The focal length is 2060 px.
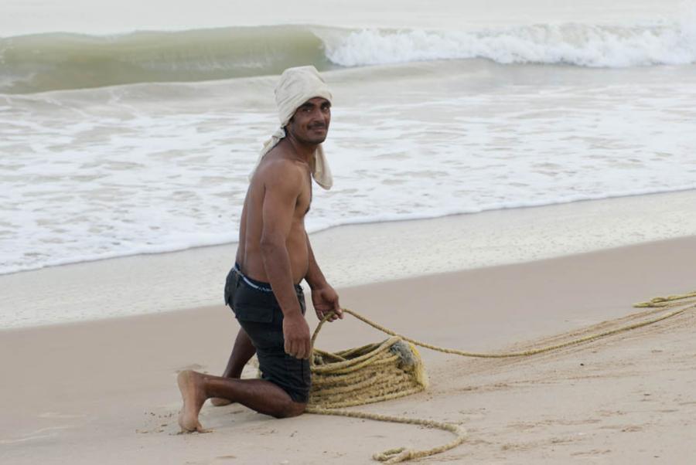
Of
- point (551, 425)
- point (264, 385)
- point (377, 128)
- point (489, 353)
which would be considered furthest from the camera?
point (377, 128)

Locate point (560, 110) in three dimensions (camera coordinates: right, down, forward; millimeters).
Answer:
(2635, -1521, 25562)

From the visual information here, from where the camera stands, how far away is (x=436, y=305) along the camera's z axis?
10937 mm

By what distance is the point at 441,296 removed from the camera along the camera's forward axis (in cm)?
1120

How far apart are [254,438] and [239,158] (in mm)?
12872

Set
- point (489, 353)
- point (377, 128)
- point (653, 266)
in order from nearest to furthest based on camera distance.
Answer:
point (489, 353)
point (653, 266)
point (377, 128)

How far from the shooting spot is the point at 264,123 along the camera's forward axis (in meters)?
24.4

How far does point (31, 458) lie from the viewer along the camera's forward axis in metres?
6.86

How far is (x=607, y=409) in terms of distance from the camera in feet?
21.3

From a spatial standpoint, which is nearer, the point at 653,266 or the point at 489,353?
the point at 489,353

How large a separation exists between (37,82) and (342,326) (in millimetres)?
23947

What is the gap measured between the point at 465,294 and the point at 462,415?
14.3ft

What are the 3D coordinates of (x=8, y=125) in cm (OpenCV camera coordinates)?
(-394, -124, 2394)

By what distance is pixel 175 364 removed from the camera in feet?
30.5

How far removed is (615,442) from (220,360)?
389 centimetres

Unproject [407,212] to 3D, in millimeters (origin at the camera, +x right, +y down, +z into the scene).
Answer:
(446, -147, 15336)

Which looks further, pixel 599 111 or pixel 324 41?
pixel 324 41

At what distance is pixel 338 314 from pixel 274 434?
4.14 feet

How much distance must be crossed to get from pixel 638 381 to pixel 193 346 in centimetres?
315

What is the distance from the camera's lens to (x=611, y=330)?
9031mm

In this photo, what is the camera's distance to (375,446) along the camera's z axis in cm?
635

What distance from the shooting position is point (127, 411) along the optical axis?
805 cm

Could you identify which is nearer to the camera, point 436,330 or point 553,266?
point 436,330
